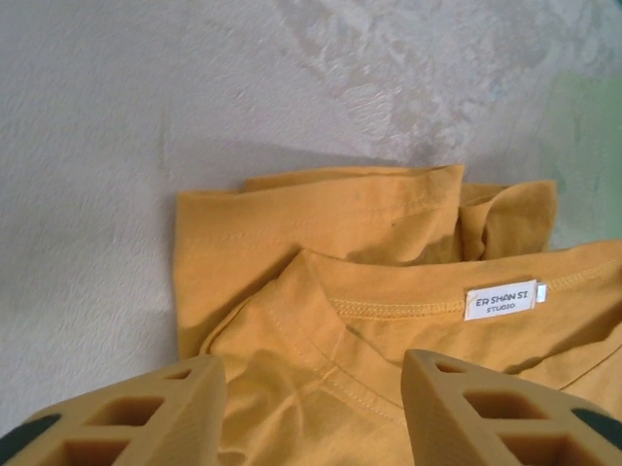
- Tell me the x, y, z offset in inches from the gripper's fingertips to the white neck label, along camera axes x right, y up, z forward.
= (3.9, -0.1, 3.9)
